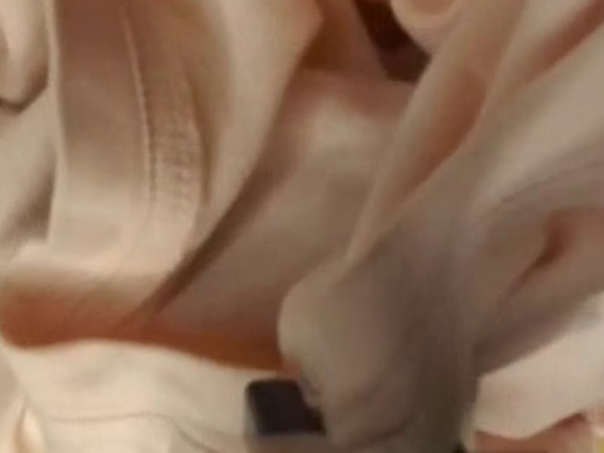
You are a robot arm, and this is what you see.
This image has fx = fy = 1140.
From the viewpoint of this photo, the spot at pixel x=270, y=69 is 18.4cm away.
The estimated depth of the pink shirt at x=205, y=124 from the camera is 17.8cm.
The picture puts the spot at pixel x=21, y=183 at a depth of 21.9cm.
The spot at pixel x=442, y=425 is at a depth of 14.8cm.
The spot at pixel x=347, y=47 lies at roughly 20.4cm from the camera.
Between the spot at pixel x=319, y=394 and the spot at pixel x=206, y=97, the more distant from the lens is the spot at pixel x=206, y=97.
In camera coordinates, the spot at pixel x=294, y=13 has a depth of 18.8cm.
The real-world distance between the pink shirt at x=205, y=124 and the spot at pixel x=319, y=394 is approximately 5.3cm.
